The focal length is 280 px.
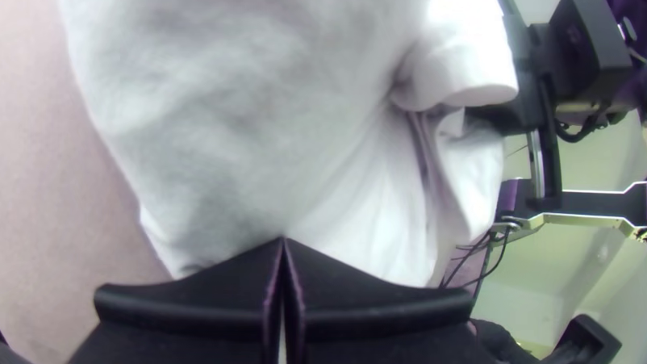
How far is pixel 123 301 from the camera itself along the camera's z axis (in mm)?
33

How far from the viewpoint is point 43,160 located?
5.1cm

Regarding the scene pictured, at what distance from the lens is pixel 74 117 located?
2.31 inches

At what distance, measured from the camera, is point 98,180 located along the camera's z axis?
0.221ft

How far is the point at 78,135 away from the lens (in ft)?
0.199

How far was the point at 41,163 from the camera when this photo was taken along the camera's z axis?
0.167 feet

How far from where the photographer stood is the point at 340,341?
39mm

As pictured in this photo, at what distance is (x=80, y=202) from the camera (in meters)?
0.063

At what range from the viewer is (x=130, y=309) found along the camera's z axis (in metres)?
0.033
